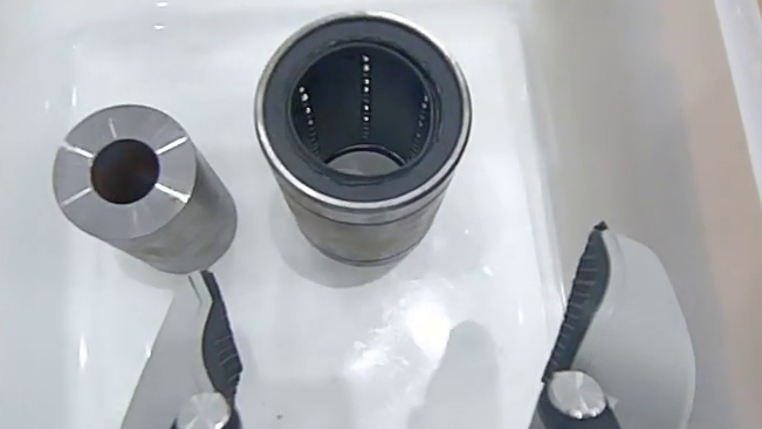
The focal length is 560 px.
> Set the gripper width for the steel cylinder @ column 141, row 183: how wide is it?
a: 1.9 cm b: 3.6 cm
b
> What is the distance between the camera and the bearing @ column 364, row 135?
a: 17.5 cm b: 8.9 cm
a
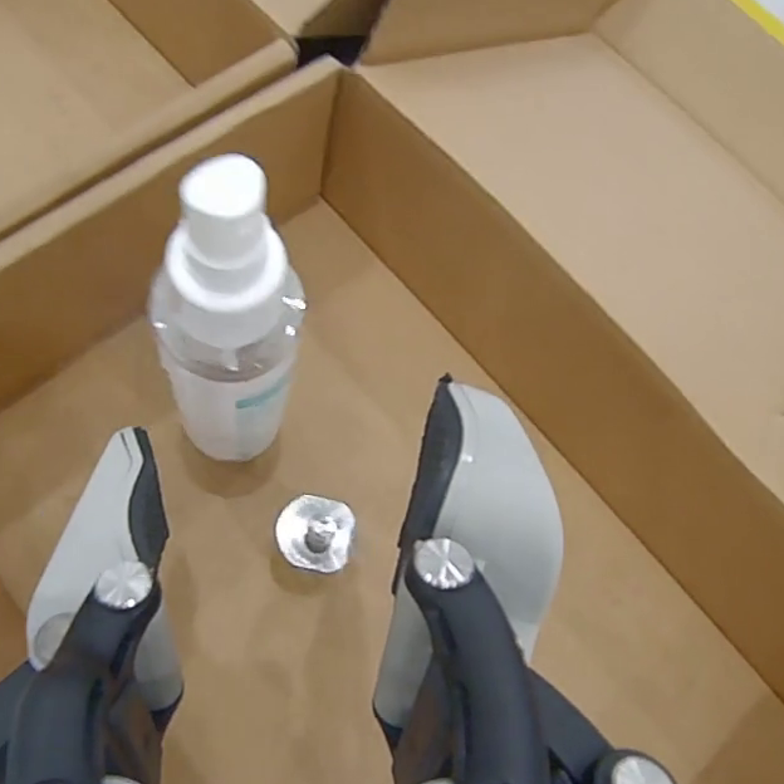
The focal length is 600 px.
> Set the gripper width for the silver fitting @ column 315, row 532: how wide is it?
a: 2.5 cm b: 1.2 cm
a
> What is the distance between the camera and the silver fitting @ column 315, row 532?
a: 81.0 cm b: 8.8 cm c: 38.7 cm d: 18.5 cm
d
